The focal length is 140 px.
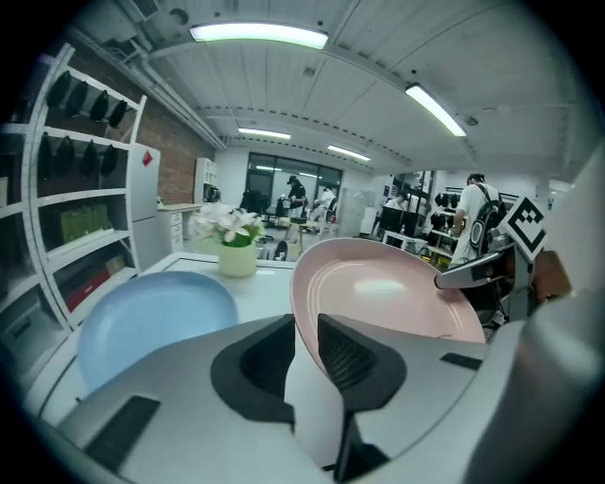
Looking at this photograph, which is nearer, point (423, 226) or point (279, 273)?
point (279, 273)

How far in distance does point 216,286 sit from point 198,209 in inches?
133.29

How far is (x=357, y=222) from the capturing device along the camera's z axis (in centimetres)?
531.1

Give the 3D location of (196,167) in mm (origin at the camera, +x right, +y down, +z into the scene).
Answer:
(-2870, -2028, 2979)

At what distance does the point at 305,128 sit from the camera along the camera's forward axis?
8.919ft

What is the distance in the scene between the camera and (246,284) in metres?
0.34

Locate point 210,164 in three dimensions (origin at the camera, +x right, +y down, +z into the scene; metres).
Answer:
(-2.653, -2.262, 3.282)

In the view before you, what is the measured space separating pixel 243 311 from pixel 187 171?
414.2 centimetres

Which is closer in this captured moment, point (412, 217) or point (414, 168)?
point (412, 217)

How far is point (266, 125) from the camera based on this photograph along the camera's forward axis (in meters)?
3.02

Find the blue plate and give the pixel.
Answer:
[152,321]

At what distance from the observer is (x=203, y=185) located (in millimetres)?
3221

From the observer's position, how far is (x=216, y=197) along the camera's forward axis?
3603mm

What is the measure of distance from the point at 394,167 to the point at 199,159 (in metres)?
5.85

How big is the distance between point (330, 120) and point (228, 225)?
354.8 centimetres

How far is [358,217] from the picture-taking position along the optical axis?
5.26 metres

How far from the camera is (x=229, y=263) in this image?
322 millimetres

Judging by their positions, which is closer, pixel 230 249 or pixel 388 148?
pixel 230 249
